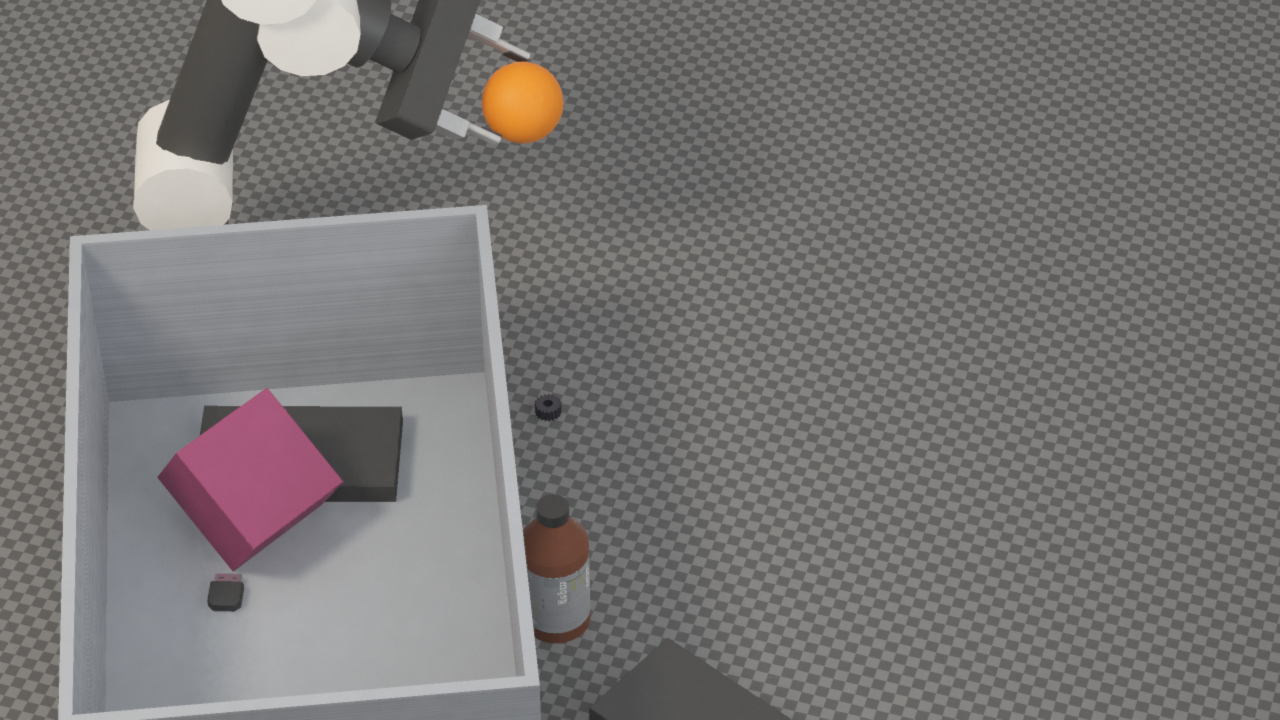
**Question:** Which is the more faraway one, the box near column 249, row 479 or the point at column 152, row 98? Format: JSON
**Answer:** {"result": "point at column 152, row 98"}

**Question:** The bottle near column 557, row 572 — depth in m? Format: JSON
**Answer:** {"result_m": 2.97}

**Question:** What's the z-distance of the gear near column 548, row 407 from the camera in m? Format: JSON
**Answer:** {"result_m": 3.24}

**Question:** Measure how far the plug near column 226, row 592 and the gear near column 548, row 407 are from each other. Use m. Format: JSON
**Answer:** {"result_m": 0.39}

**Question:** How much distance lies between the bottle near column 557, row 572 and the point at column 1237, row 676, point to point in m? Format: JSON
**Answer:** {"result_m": 0.64}

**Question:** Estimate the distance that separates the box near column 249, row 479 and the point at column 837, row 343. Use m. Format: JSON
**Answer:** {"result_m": 0.64}

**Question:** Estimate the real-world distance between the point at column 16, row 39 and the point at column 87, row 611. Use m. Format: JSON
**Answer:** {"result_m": 1.00}

